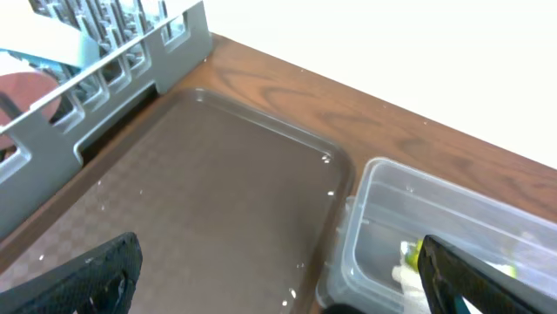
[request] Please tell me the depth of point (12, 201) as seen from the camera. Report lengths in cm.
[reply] 29.1cm.
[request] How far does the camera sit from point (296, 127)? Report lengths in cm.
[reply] Approximately 42.4cm.
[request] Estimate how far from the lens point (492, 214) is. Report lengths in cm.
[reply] Depth: 28.4cm.
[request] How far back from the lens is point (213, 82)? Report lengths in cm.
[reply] Maybe 47.9cm.
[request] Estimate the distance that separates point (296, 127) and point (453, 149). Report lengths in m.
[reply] Close to 0.259m.
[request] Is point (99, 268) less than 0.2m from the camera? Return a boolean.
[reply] true
